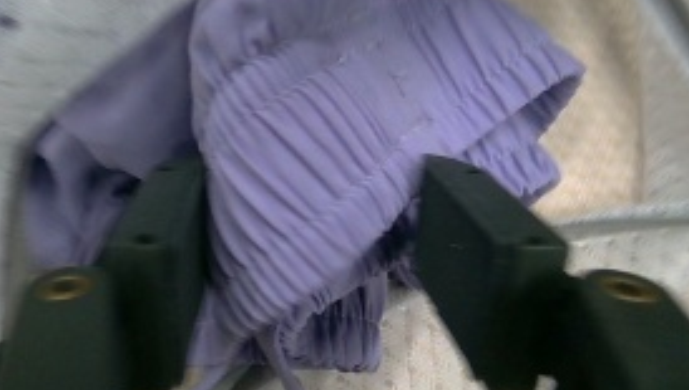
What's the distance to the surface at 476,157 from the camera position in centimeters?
10.4 cm
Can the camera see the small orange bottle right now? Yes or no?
No
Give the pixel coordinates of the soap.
I don't see the soap anywhere in the frame.
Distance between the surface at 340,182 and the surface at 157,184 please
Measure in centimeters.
2.9 cm
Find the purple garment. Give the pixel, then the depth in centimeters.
348,149, 8.8 cm
